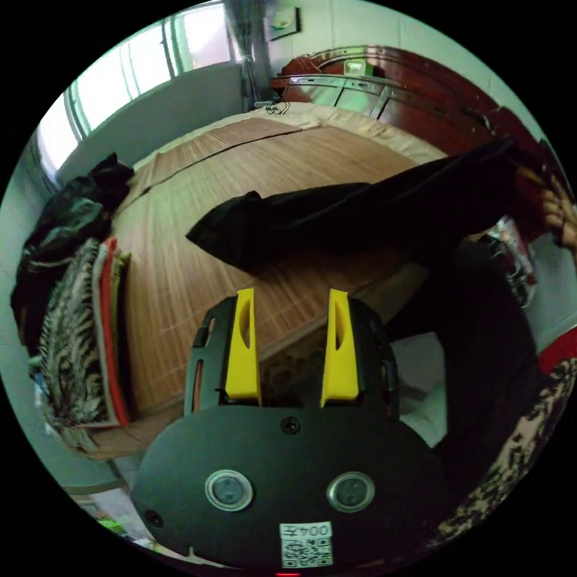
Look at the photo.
When point (306,312) and point (402,357) are compared by distance to the camera, the closer is point (306,312).
The direct distance between point (322,150) and point (147,339) works out to 75.0 cm.
Point (147,339) is at a depth of 23.7 cm.
Depth comparison of point (265,332) and point (322,150): the farther is point (322,150).
In this image, the depth of point (282,184) is roughly 38.1 cm.
In camera coordinates, point (205,180) has a depth of 43.0 cm.
